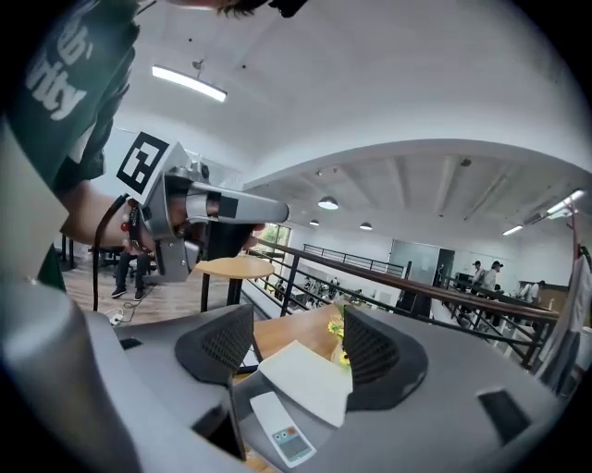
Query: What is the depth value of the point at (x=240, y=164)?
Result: 2832 mm.
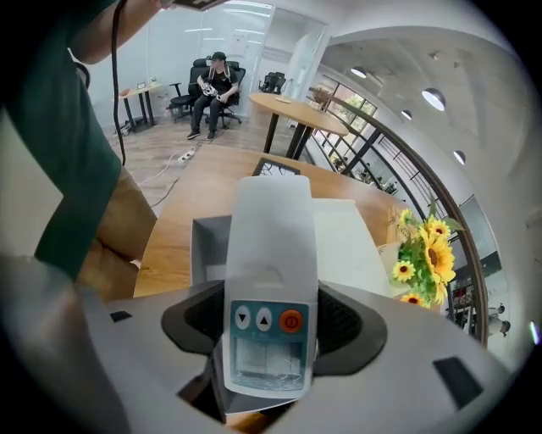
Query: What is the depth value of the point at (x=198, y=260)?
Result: 145 mm.
